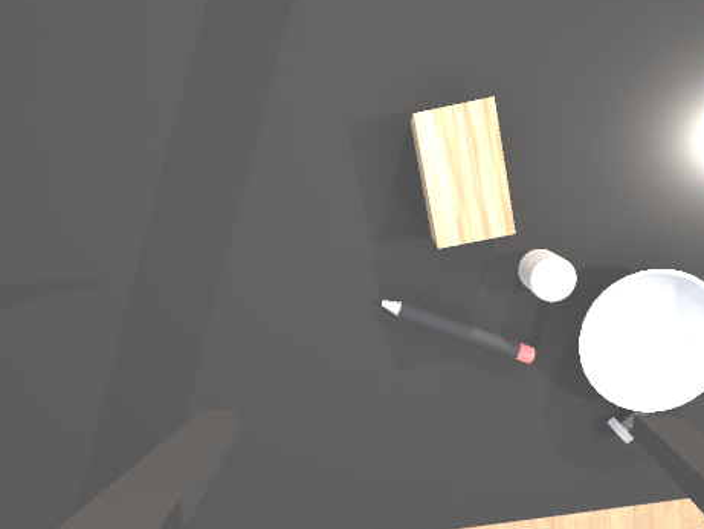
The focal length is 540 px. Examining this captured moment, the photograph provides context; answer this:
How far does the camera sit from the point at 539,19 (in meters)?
0.342

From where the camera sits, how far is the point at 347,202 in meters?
0.373

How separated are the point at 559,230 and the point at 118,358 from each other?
1.089 ft

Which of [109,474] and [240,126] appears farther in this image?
[109,474]

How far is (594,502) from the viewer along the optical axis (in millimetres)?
401

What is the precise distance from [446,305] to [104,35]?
0.293m

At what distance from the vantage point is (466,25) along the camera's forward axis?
34.6 cm

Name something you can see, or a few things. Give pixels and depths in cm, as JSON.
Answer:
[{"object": "bolt", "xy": [625, 425], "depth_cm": 37.6}, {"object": "marker", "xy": [460, 331], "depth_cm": 37.2}, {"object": "block", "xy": [463, 173], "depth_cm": 31.3}, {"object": "bowl", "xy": [654, 340], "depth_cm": 37.1}, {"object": "cylinder", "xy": [547, 274], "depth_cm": 33.7}]

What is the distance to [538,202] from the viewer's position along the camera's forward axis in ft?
1.193

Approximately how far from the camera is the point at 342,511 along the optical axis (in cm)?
41.7

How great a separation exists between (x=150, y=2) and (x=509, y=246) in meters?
0.289

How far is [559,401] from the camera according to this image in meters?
0.389

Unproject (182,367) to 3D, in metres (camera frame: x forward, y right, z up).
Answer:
(0.405, -0.125, -0.076)

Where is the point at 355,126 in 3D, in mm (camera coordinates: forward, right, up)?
(363, 2, 93)

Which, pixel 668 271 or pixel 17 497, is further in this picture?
pixel 17 497

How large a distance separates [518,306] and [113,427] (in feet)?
1.036

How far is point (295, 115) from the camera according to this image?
14.37 inches
